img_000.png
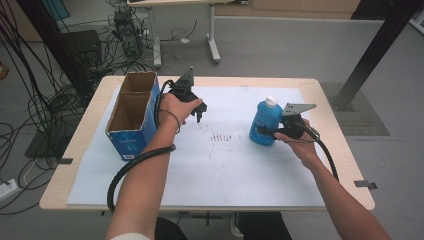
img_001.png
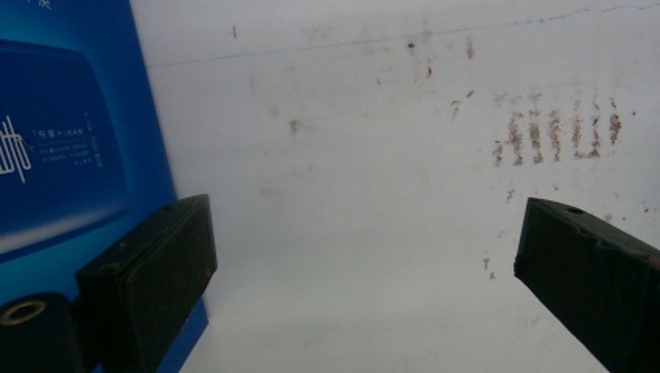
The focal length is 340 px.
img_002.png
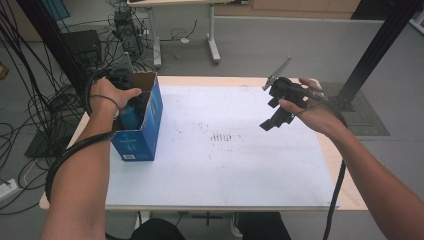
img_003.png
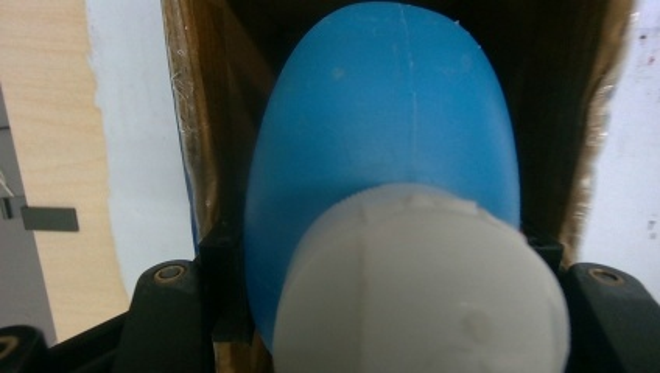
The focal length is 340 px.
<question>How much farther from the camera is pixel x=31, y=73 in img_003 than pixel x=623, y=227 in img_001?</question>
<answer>3 centimetres</answer>
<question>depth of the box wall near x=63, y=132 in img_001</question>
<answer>About 12 centimetres</answer>
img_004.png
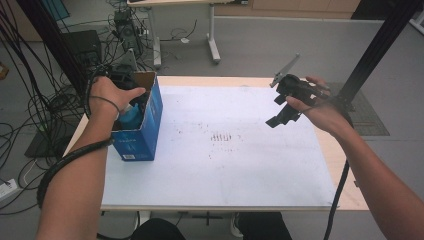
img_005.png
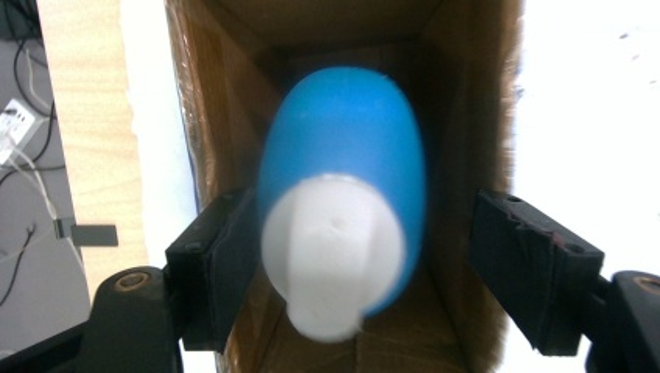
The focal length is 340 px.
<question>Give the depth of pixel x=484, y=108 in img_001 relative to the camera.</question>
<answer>About 19 centimetres</answer>
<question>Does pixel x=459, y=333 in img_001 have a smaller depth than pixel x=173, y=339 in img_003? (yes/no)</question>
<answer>No</answer>
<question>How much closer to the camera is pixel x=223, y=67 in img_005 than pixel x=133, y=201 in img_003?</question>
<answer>12 centimetres</answer>
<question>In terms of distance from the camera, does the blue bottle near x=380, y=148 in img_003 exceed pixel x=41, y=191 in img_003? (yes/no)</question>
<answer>No</answer>
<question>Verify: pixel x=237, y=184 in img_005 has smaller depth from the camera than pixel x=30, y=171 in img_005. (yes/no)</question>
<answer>Yes</answer>
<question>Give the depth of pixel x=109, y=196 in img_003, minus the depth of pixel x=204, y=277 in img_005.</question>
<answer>18 centimetres</answer>
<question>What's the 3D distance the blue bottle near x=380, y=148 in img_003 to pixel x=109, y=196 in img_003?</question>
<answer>About 25 centimetres</answer>
